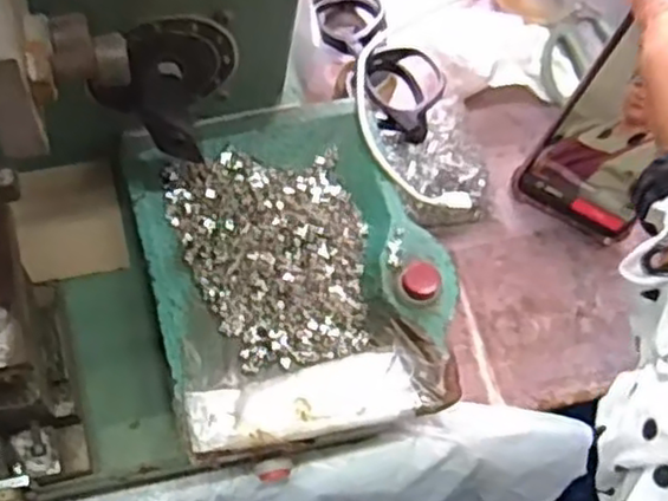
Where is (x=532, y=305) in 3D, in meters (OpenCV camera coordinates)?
(0.123, 0.037, 0.536)

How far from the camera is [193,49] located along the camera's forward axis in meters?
0.411

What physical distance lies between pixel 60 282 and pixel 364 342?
0.573 ft

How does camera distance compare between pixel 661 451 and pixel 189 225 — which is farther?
pixel 189 225

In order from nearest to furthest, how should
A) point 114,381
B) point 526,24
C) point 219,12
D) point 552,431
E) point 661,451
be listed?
1. point 661,451
2. point 219,12
3. point 114,381
4. point 552,431
5. point 526,24

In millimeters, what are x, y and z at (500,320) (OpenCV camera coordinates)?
(102, 47, 528)

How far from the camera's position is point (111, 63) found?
20.2 cm

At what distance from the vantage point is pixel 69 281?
443 mm

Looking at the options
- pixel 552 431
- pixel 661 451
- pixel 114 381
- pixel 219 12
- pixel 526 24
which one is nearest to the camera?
pixel 661 451

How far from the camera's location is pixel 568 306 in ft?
1.784

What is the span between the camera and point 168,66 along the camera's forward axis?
410 mm

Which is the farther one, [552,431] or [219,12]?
[552,431]

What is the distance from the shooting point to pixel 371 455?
0.477 m

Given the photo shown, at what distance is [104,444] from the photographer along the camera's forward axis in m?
0.417

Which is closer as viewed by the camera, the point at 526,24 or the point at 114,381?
the point at 114,381

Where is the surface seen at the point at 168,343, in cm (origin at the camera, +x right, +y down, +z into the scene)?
(-8.8, 4.9, 41.1)

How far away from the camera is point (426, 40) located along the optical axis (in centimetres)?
57.9

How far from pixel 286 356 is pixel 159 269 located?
0.085m

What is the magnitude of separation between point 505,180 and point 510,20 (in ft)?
0.375

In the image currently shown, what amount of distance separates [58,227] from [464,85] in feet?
0.968

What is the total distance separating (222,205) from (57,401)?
14.7cm

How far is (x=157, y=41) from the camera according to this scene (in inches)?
15.54

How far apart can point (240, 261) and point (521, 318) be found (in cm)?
19.3
